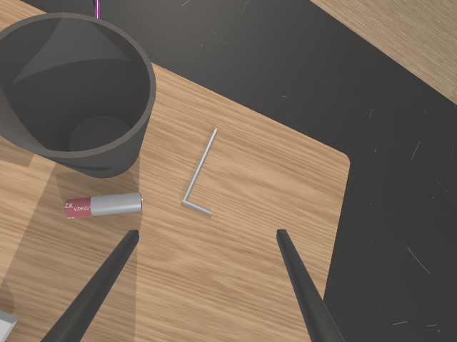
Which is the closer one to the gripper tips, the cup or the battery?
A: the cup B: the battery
B
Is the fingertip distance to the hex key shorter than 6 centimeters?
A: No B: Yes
A
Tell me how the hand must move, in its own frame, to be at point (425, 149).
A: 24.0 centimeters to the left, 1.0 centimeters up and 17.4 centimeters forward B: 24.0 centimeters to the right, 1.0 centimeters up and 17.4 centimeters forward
B
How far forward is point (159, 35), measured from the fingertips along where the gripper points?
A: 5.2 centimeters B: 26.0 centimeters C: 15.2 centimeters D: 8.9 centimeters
C
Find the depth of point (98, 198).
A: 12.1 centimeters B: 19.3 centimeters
B
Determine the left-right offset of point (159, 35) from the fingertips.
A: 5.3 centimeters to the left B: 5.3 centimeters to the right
A
